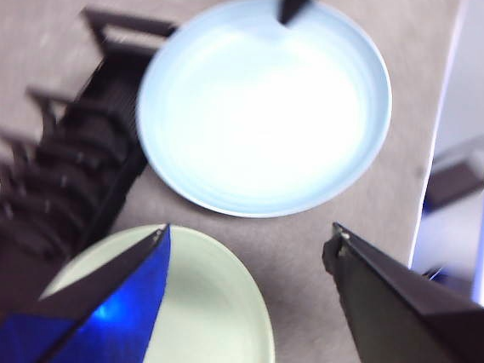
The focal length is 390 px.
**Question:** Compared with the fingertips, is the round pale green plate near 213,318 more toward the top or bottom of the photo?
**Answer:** bottom

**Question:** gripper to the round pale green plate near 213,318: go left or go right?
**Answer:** left

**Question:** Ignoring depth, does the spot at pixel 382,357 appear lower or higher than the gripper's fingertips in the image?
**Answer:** lower

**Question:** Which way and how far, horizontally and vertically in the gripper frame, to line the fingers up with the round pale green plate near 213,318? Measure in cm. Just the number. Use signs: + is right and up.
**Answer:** (-3, -16)

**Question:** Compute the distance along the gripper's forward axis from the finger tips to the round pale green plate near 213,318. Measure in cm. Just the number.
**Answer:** 13

